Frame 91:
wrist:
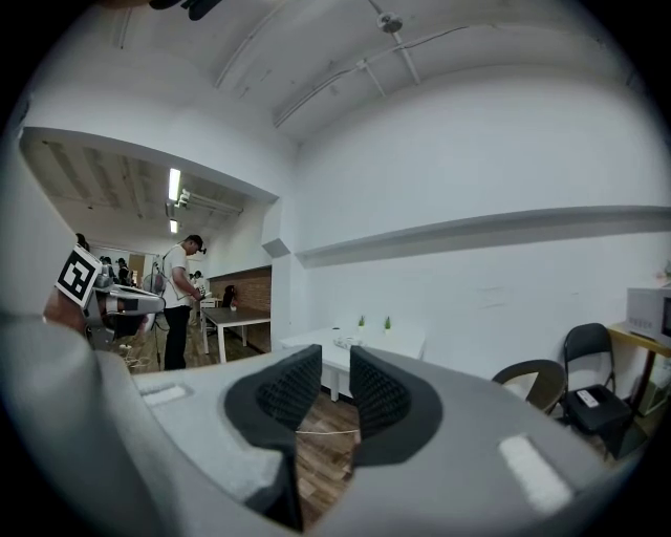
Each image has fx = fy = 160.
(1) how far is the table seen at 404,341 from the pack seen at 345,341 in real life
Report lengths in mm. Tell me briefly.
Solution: ~390 mm
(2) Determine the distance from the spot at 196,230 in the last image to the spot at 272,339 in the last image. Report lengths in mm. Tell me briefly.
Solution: Roughly 5958 mm.
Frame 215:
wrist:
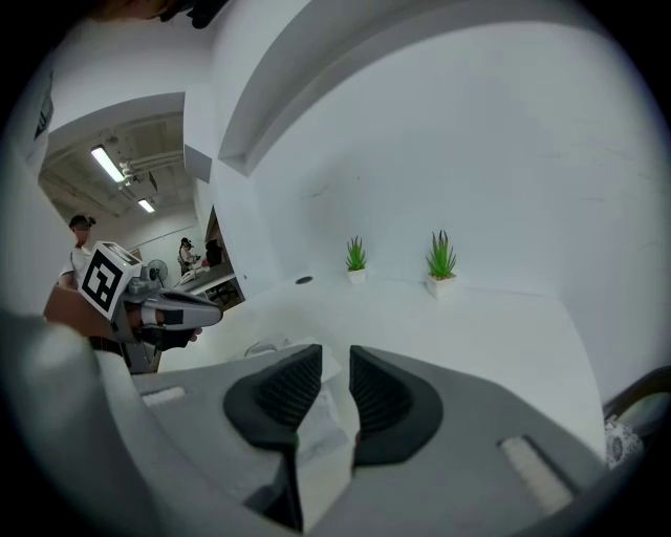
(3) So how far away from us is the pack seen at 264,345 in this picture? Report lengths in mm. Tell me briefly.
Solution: Looks like 221 mm.
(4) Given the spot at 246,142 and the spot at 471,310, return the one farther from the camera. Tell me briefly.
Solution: The spot at 246,142 lies farther out.
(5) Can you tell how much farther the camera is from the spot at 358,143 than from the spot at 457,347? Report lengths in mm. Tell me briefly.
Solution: About 159 mm further away.
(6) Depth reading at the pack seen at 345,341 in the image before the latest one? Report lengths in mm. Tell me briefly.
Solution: 877 mm from the camera.
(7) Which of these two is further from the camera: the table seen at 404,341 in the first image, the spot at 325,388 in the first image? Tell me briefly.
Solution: The spot at 325,388 in the first image is further away.
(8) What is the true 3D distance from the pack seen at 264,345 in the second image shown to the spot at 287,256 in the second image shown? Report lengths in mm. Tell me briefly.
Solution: 626 mm or so.
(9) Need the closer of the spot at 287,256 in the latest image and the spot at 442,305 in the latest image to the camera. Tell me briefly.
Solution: Pretty sure it's the spot at 442,305 in the latest image.
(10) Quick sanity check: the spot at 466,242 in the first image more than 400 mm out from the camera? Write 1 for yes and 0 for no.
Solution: 1
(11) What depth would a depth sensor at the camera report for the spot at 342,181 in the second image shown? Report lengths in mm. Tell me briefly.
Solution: 419 mm or so.
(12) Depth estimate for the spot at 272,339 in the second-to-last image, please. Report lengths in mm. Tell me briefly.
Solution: I'd say 1771 mm.
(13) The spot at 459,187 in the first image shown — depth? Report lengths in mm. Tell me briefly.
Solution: Around 791 mm.
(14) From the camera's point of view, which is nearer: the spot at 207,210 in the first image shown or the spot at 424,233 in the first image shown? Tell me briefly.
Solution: The nearer one is the spot at 424,233 in the first image shown.
